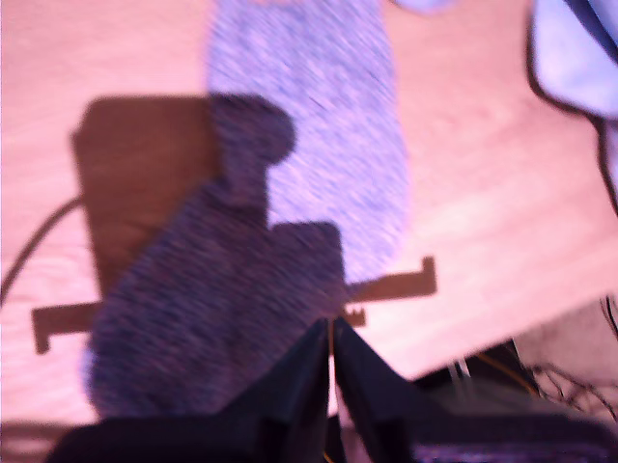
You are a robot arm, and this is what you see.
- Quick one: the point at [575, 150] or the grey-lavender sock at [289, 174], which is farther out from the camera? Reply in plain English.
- Checking the grey-lavender sock at [289, 174] against the point at [575, 150], the farther from the camera turns out to be the point at [575, 150].
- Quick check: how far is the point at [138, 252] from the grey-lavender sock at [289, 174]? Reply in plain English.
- A string stretched from the point at [138, 252] to the grey-lavender sock at [289, 174] would measure 0.076 m.
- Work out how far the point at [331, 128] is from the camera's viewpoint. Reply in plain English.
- The estimated depth of the point at [331, 128] from the camera is 0.202 m.
